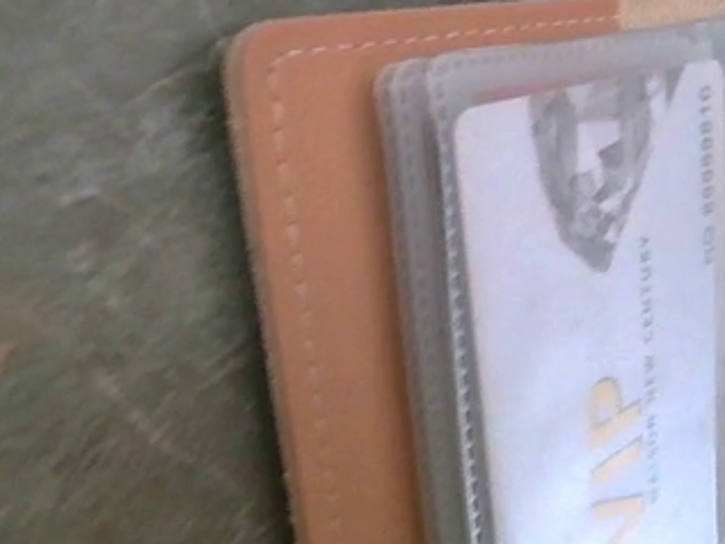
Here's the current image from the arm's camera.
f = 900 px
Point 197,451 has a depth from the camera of four inches.
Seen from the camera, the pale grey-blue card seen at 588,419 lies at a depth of four inches.
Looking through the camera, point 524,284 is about four inches away.
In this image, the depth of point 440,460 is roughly four inches.
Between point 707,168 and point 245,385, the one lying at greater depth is point 707,168.
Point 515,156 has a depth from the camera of four inches.
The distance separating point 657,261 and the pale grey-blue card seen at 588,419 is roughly one inch.
